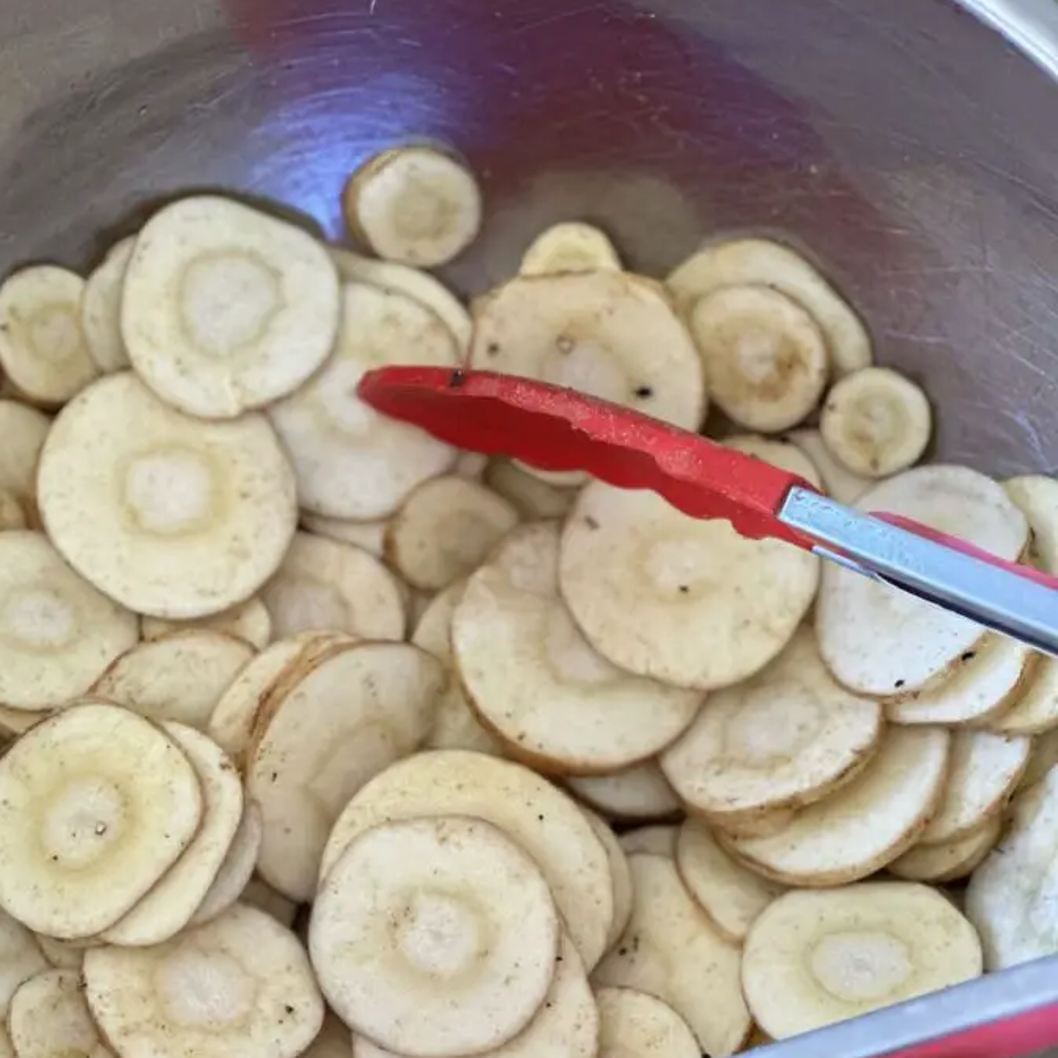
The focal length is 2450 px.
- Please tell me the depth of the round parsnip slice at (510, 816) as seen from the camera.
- 43.1 cm
